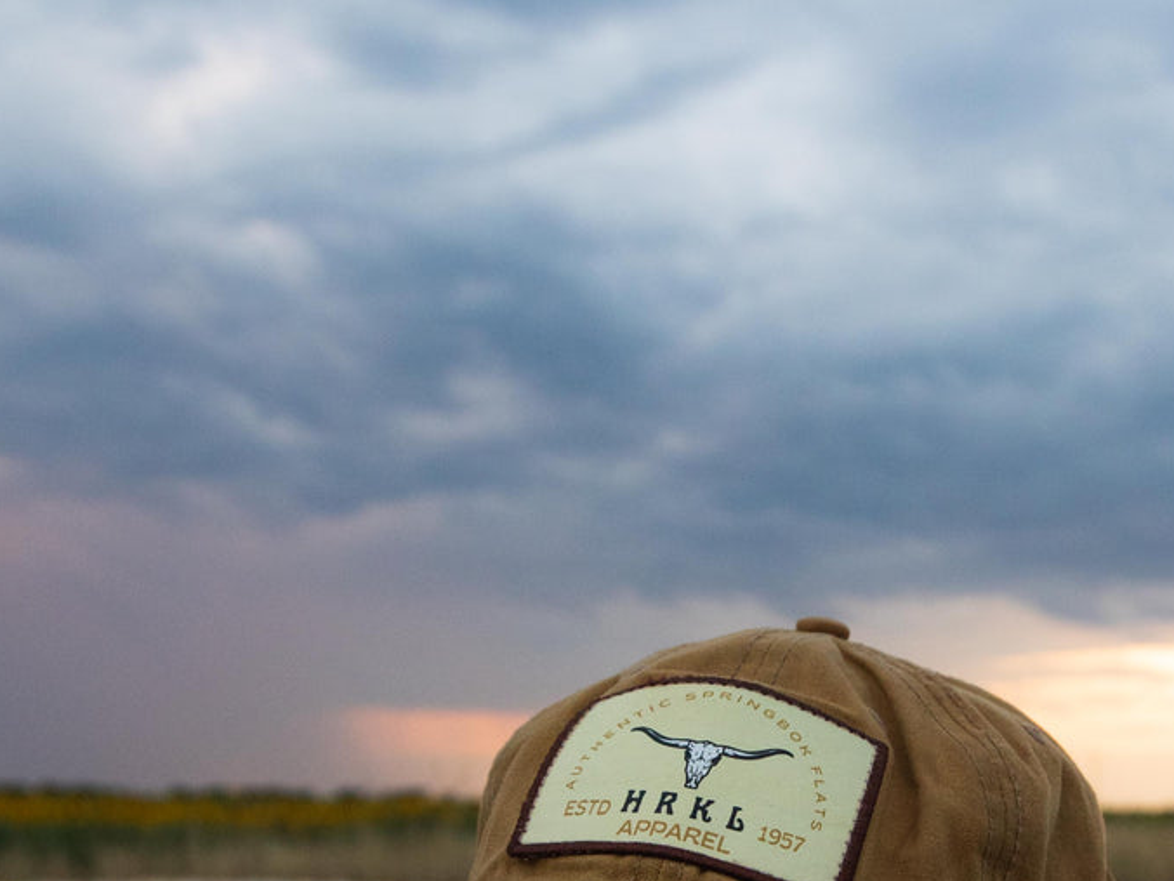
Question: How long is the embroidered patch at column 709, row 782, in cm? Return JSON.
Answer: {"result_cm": 9.5}

